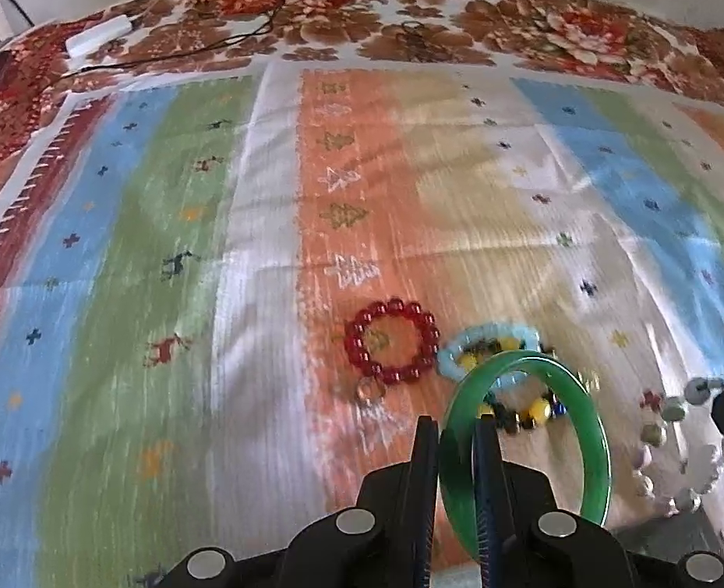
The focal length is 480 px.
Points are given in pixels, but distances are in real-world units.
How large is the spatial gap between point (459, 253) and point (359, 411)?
167mm

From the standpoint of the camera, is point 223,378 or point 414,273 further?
point 414,273

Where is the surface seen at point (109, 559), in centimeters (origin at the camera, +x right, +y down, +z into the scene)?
(-15.2, 14.4, 21.5)

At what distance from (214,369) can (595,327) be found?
27.9 cm

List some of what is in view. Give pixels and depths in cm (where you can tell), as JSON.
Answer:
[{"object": "white pearl-bead bracelet", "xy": [676, 465]}, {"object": "smooth green glass-like bangle", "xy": [527, 425]}, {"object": "striped bedspread", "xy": [133, 285], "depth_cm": 36.2}]

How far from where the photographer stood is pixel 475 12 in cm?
80.2

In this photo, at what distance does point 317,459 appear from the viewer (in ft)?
0.875

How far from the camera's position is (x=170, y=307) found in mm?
346

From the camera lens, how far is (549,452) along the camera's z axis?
26.8cm

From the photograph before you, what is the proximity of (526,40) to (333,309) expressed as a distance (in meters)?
0.720

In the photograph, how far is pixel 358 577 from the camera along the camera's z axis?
0.070 m

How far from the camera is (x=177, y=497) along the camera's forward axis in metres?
0.245

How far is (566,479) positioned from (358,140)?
404 mm

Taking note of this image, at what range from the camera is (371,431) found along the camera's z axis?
0.281m

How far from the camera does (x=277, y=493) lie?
25.0 cm

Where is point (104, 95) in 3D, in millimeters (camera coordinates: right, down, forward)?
(-412, -303, 622)

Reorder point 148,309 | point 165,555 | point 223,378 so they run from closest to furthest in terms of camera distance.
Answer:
point 165,555 < point 223,378 < point 148,309
